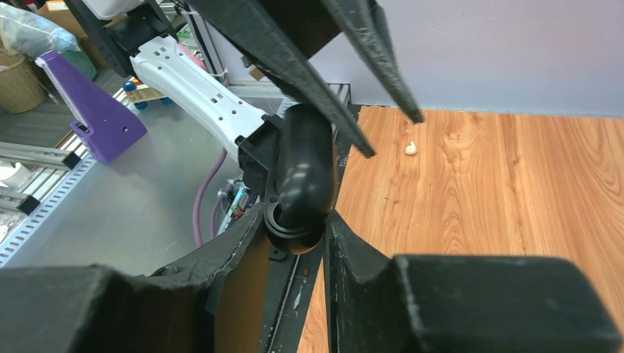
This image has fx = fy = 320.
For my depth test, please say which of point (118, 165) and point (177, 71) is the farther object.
point (118, 165)
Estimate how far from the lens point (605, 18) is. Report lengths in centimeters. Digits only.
45.7
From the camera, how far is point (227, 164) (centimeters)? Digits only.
57.3
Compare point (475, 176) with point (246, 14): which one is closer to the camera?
point (246, 14)
